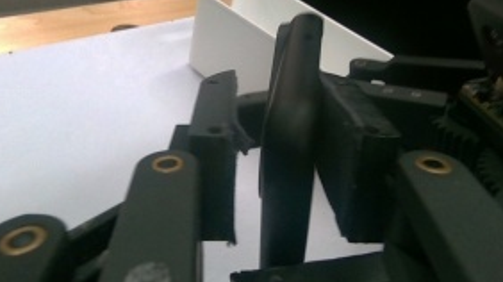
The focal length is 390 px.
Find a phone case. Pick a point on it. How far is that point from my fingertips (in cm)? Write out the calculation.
Where the fingertips would meet: at (269, 107), depth ~ 11.2 cm
Phone case: at (289, 145), depth ~ 10.2 cm
Forward = object depth - fingertip depth = 10.2 - 11.2 = -1.0 cm
Right of the fingertips ~ 0.4 cm
Down from the fingertips ~ 1.0 cm
Total distance = sqrt(forward**2 + right**2 + down**2) = sqrt((-1.0)**2 + 0.4**2 + 1.0**2) = 1.5 cm
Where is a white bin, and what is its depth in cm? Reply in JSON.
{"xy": [250, 29], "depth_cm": 34.6}
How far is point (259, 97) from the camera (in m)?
0.163
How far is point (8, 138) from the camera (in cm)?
29.9
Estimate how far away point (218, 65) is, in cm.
39.3
